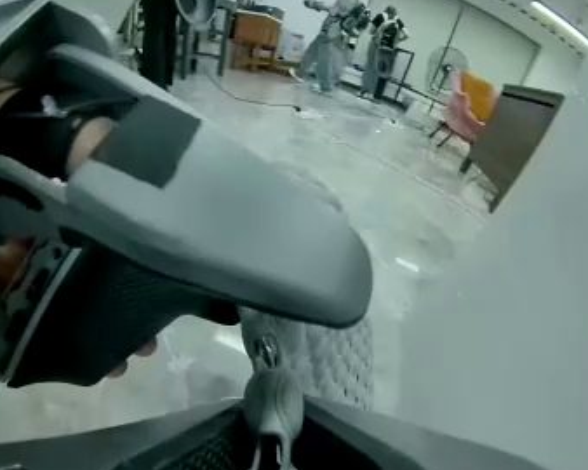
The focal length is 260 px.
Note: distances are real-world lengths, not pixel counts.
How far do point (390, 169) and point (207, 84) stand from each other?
1602mm

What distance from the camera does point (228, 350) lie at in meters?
0.379

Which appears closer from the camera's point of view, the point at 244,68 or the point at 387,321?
the point at 387,321

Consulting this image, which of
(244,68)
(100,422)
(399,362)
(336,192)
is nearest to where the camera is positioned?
(100,422)

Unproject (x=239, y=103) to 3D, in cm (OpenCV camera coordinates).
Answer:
(-34.7, -86.5, 161.1)

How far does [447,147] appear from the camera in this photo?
9.284 ft

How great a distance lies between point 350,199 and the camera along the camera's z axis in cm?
91.3

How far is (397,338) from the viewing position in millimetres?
490

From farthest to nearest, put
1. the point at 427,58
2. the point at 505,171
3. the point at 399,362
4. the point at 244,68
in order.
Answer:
the point at 427,58, the point at 244,68, the point at 505,171, the point at 399,362

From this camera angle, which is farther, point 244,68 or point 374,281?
point 244,68

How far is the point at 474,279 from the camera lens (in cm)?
33.1

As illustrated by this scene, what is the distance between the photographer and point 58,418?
216 mm

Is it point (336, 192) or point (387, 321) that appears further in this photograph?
point (336, 192)

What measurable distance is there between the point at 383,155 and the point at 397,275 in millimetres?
1053

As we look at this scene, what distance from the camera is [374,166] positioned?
129.5 cm

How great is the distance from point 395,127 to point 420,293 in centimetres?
236.3

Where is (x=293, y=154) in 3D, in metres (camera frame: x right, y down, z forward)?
(-0.002, -0.347, 1.105)

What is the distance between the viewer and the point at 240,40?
3.000 m

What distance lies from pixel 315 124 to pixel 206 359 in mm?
1580

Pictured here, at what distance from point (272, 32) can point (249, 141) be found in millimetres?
2974

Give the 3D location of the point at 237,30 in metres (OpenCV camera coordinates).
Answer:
(-0.678, -2.642, 2.897)

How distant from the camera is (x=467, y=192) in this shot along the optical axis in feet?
5.052

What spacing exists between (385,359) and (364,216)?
492 millimetres
